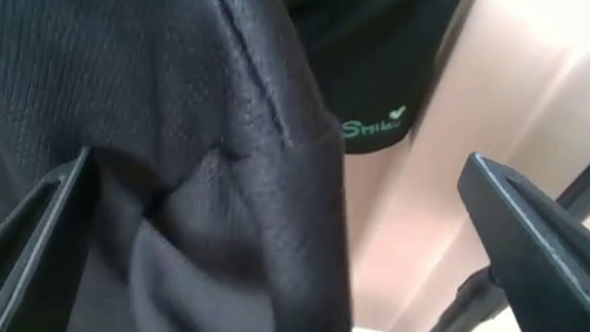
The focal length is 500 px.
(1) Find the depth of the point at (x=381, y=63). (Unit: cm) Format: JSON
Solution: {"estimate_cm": 55.9}
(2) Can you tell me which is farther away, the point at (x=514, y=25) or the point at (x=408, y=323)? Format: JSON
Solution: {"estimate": "point at (x=408, y=323)"}
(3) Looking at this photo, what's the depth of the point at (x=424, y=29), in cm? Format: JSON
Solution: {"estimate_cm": 52.6}
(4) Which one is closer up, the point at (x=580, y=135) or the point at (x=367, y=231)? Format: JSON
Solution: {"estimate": "point at (x=580, y=135)"}
